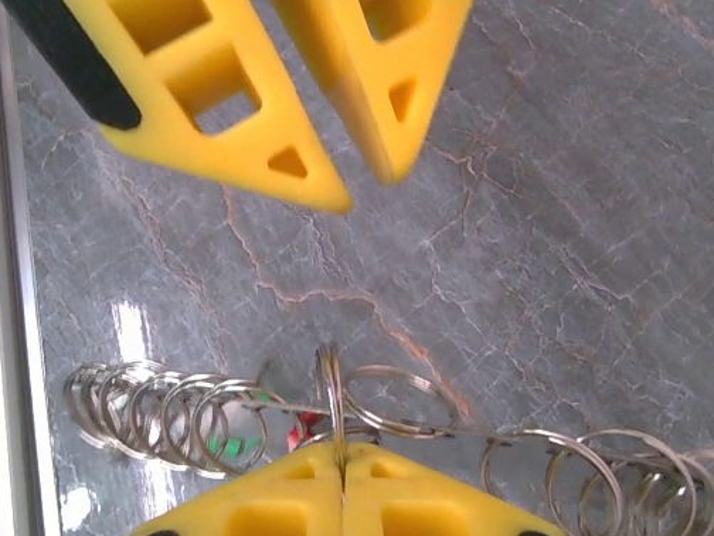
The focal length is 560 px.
<question>What's the depth to the spot at pixel (x=126, y=0) (cm)? Tell me briefly.</question>
<answer>About 7.0 centimetres.</answer>
<question>please estimate depth for the spot at pixel (x=551, y=10)
[cm] Tell me briefly.</question>
<answer>Roughly 33.5 centimetres.</answer>
<question>Range to the spot at pixel (x=507, y=277) (cm)? Answer in a sentence.</question>
<answer>Its depth is about 27.6 centimetres.</answer>
